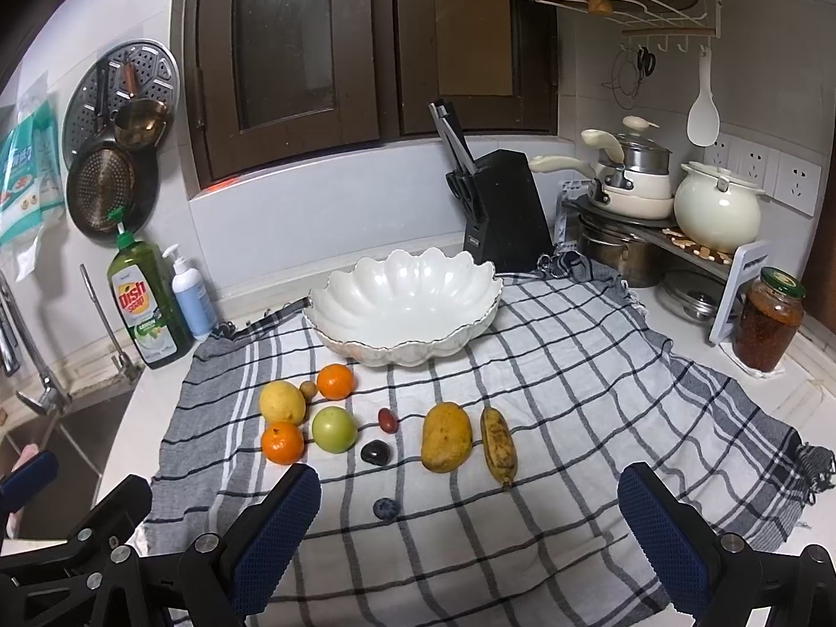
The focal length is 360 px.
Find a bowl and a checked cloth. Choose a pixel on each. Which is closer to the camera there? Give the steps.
Bowl: at (406, 309), depth ≈ 57.3 cm
Checked cloth: at (481, 571), depth ≈ 25.8 cm
Compare the depths: 25.8 < 57.3
Closer to the camera: checked cloth
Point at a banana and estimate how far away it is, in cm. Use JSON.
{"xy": [497, 439], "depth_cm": 33.9}
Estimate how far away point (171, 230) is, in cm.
46.1
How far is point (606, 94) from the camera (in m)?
0.589
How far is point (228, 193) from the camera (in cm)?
48.0
